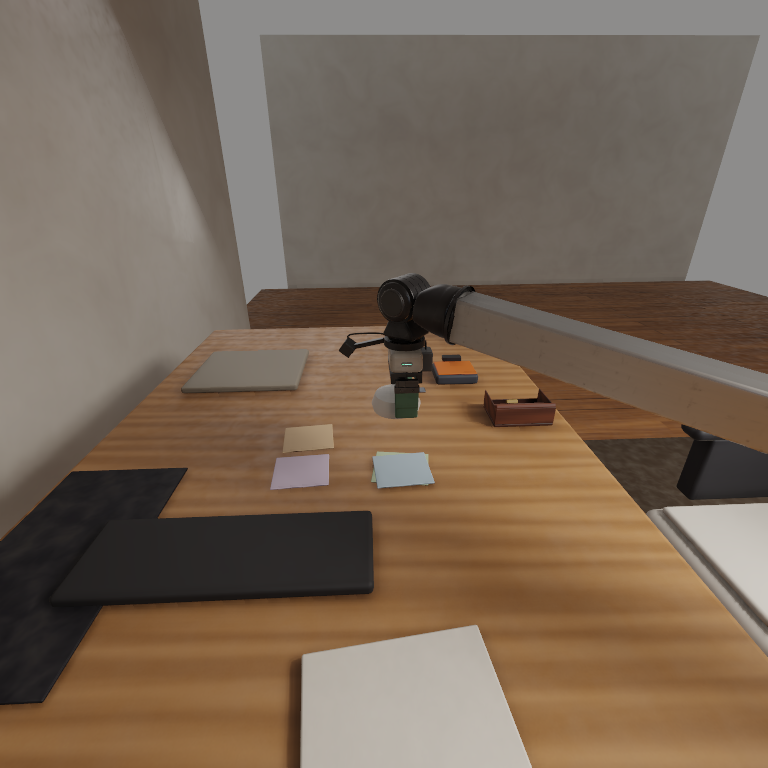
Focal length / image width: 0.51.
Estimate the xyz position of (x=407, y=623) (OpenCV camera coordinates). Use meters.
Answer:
(0.031, 0.313, 0.538)

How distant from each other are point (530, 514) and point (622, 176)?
5.899 meters

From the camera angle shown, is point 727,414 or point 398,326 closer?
point 727,414

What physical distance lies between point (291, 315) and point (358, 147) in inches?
87.58

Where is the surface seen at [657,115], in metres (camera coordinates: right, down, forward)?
(3.228, -3.169, 4.859)

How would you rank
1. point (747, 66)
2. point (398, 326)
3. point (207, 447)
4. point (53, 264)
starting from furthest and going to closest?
point (747, 66) → point (53, 264) → point (207, 447) → point (398, 326)

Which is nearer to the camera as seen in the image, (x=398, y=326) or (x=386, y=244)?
(x=398, y=326)

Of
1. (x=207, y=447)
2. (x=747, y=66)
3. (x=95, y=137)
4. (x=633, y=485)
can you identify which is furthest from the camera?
(x=747, y=66)

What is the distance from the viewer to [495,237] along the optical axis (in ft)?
17.661

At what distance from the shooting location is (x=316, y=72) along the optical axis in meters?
4.542

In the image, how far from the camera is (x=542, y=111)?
15.722ft

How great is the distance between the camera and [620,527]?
0.684 meters

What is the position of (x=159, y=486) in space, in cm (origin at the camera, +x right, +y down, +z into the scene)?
(-42.5, 19.4, 78.0)

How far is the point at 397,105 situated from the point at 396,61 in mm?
405

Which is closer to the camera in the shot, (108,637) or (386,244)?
(108,637)

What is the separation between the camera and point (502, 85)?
4.666 meters

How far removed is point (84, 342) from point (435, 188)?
4604mm

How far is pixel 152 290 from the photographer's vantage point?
1.959m

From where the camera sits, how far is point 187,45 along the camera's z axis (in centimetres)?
243.2

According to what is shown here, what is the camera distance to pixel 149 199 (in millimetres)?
1955

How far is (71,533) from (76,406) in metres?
0.954

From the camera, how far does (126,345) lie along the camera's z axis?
1.737m

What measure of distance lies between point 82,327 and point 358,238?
4260 millimetres
